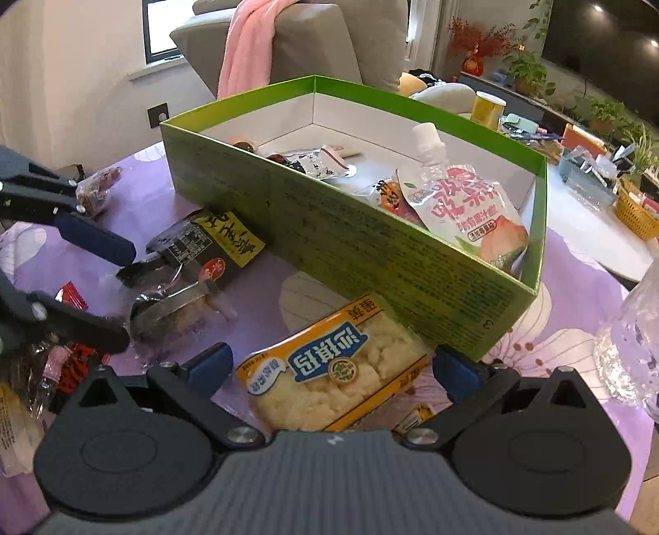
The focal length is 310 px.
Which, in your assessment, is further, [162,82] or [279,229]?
[162,82]

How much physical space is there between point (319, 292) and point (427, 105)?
221 millimetres

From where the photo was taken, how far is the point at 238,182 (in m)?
0.177

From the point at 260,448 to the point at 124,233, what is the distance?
22.9 cm

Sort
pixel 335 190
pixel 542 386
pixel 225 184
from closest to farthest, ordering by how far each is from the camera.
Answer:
pixel 542 386 < pixel 335 190 < pixel 225 184

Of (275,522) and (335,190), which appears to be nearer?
(275,522)

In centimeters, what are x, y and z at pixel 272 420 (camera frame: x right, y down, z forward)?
(-2.1, 5.1, 9.6)

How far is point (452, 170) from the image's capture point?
0.163 m

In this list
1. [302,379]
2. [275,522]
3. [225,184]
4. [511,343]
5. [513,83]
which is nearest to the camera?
[275,522]

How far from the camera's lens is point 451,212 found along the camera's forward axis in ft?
0.487

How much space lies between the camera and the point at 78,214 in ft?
0.425

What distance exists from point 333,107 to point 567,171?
24.16 inches

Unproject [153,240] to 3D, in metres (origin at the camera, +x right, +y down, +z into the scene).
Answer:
(-0.125, -0.023, 0.187)

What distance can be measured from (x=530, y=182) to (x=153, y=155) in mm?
405

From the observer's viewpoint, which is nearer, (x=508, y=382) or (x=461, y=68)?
(x=508, y=382)

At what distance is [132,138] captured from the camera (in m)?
0.879

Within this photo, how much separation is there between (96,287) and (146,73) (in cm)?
103.3

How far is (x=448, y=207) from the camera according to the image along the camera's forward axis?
0.491 feet

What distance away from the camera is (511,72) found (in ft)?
4.984

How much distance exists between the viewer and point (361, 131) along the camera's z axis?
32.4 cm

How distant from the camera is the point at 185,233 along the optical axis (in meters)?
0.181

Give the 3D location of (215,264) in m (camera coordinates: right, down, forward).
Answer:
(-0.071, -0.006, 0.177)

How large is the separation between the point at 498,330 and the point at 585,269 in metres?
0.190
